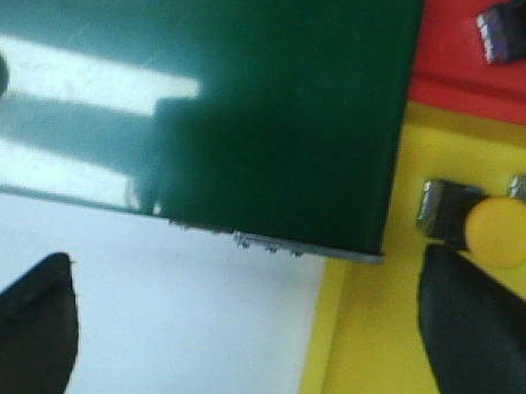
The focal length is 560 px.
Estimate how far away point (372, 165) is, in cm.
29.0
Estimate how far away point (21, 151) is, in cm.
27.4
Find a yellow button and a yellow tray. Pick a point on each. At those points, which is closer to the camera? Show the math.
Yellow button: pixel (502, 225), depth ≈ 28.7 cm
Yellow tray: pixel (367, 375), depth ≈ 36.4 cm
Comparison: 28.7 < 36.4
Answer: yellow button
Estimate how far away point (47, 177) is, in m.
0.28
